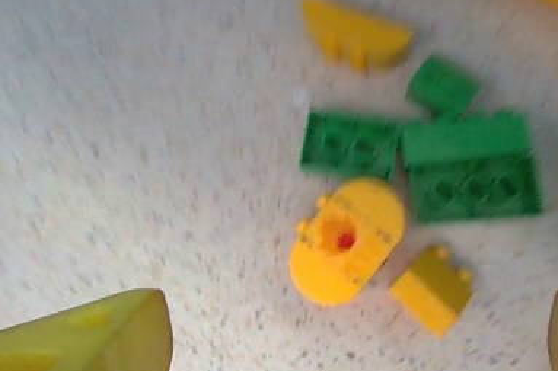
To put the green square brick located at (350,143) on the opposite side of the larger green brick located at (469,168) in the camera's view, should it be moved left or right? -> right
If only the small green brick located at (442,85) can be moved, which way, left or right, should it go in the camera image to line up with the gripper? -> left
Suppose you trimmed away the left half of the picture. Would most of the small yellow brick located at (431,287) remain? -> yes
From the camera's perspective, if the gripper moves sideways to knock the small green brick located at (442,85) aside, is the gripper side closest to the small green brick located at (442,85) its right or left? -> right
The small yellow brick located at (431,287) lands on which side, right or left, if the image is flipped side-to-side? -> left
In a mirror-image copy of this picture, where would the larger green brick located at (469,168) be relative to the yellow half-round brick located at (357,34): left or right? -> left
